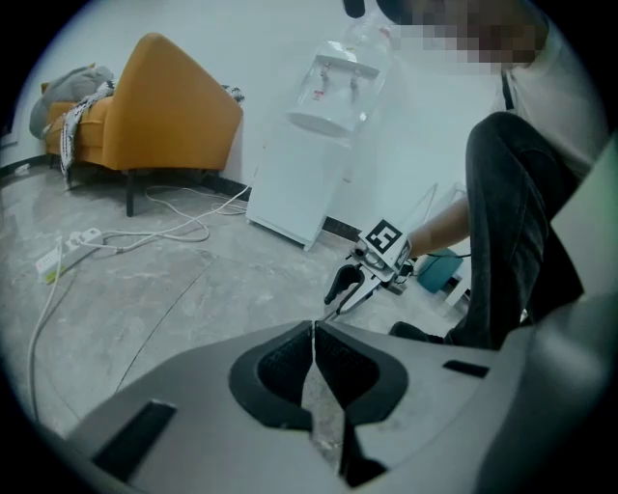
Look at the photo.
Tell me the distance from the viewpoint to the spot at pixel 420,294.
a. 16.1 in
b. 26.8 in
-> b
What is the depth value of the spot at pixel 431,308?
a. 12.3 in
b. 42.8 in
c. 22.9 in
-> c
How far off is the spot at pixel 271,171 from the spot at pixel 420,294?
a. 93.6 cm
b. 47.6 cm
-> a
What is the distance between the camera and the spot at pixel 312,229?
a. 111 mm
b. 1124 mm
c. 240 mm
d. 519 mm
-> d
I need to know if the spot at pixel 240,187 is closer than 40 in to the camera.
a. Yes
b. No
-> a
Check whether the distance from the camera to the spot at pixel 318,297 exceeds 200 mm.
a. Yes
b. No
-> a
